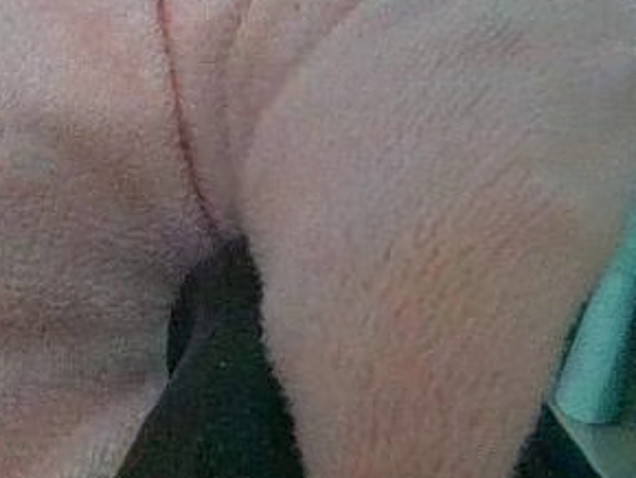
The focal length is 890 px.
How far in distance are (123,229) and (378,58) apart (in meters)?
0.039

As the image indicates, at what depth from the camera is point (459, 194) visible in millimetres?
61

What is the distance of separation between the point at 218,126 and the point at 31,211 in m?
0.022

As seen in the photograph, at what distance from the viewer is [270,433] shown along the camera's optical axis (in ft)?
0.206

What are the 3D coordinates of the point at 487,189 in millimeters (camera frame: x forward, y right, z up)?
(62, 11, 3)

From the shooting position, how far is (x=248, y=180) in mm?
85

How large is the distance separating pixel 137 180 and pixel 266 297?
0.035 meters

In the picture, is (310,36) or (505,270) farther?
(310,36)

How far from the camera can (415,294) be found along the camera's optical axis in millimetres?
60

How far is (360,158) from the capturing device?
66 millimetres

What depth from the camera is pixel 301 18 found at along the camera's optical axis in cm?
8.8

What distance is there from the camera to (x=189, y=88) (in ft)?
0.318

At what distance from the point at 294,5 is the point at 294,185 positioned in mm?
26

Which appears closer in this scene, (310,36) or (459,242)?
(459,242)

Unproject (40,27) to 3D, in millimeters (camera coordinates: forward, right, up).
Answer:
(99, -31, 24)

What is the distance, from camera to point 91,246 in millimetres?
98

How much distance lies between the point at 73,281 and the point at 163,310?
1.1cm

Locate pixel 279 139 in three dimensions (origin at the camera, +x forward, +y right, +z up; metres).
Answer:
(0.079, -0.003, 0.009)

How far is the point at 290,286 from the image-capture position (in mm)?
66

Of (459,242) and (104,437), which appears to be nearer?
(459,242)
